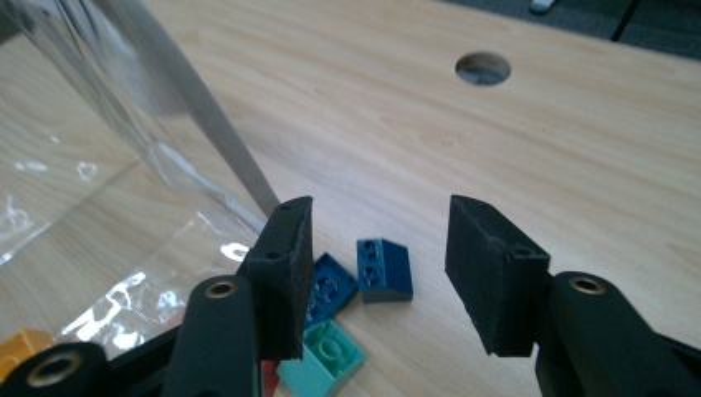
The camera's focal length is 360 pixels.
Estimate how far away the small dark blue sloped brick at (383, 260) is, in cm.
21.2
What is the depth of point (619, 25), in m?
1.200
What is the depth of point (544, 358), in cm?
7.0
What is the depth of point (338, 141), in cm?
30.3
